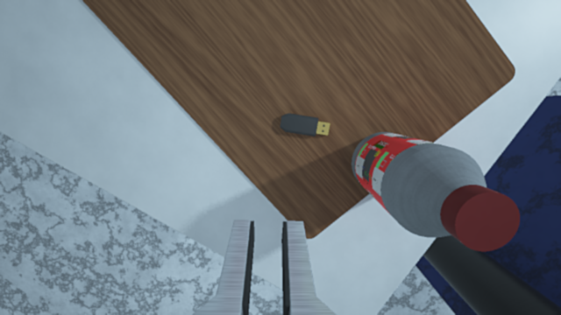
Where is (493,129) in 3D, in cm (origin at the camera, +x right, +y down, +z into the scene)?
(20.9, -2.8, 26.8)

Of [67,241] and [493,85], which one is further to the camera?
[67,241]

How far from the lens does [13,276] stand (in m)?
1.14

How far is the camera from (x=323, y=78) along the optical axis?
26.2 centimetres

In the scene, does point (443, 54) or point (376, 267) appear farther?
point (376, 267)

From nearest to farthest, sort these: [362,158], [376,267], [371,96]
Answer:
[362,158] → [371,96] → [376,267]

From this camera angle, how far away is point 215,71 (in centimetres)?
26.3

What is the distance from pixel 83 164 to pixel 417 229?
0.32 m

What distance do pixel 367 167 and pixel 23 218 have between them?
1421 millimetres

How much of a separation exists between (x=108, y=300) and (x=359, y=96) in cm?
136.4

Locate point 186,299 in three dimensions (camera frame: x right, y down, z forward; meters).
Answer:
(-0.393, 0.594, 1.136)

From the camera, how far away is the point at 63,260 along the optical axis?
1119 millimetres

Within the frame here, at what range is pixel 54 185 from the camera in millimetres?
1061

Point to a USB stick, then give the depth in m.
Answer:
(303,125), 0.263 m

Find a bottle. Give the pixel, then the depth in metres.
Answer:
[434,191], 0.150 metres

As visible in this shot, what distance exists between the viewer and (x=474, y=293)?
438 mm

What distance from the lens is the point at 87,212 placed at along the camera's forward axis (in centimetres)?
107.8

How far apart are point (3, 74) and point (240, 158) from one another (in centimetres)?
25.0

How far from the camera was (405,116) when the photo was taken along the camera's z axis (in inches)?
10.47
